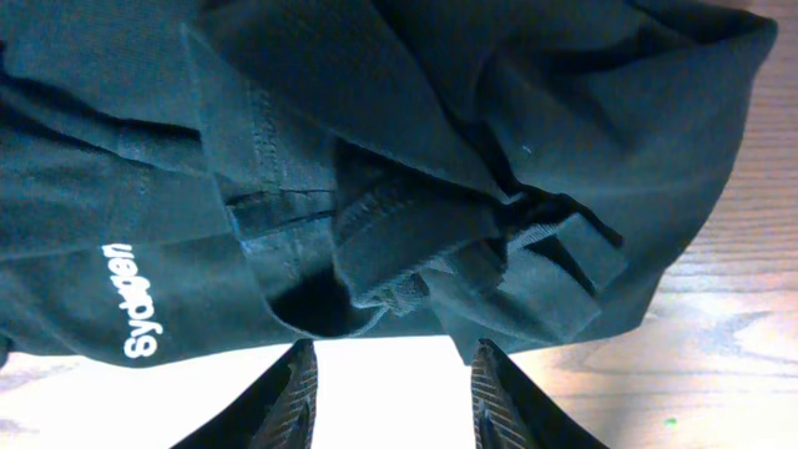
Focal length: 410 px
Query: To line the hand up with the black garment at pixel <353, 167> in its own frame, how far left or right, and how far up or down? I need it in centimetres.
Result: Go 1.0 centimetres to the left and 4.3 centimetres up.
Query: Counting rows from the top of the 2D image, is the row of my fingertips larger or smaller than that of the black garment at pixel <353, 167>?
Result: The row number is larger for the fingertips.
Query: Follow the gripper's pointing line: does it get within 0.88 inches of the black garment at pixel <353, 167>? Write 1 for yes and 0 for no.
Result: 0
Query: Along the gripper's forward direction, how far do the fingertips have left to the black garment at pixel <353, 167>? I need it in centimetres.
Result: Around 2.2 centimetres to go.
